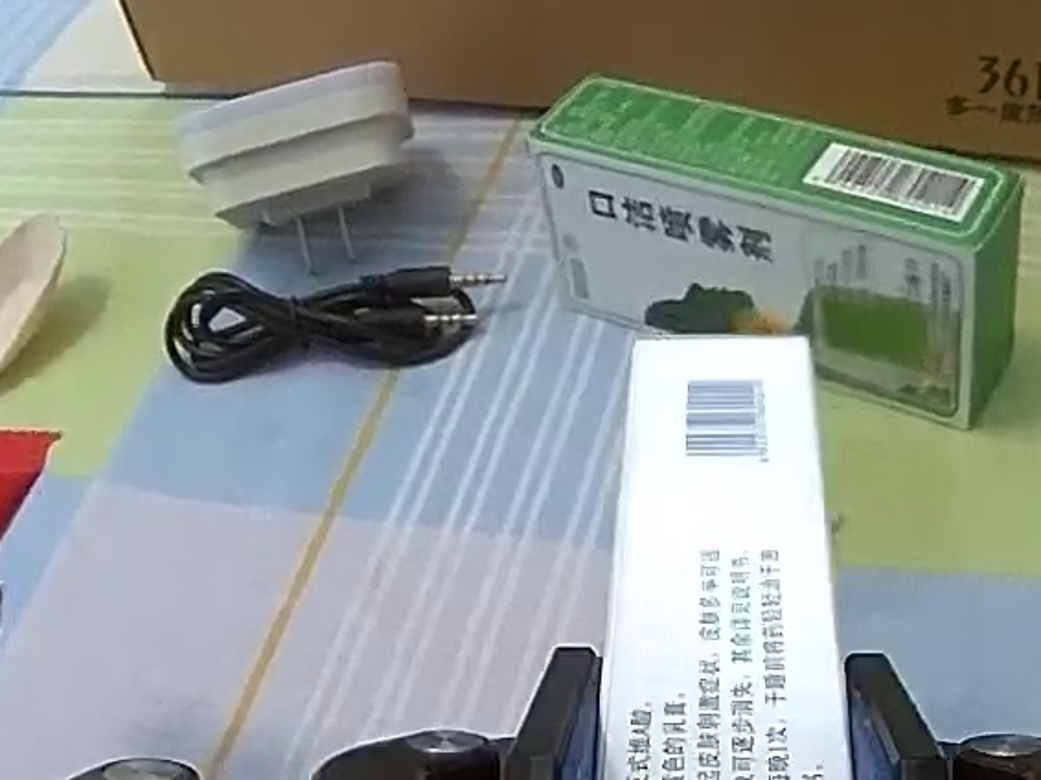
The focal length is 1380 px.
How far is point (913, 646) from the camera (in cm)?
27.9
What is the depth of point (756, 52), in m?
0.384
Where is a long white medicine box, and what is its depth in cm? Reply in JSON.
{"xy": [732, 556], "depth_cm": 13.9}
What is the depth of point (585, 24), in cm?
39.3
